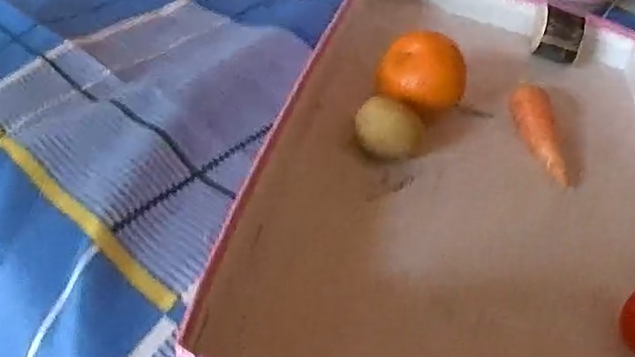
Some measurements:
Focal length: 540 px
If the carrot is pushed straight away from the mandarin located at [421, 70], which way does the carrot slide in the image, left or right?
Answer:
Right
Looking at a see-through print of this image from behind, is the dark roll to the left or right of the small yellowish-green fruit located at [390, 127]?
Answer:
Left
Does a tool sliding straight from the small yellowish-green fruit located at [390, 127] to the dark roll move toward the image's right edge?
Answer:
Yes
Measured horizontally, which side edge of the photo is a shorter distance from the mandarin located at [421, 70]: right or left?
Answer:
Right
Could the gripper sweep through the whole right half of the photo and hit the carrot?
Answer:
Yes
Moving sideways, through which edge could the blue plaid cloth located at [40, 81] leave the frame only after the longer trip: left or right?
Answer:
Right
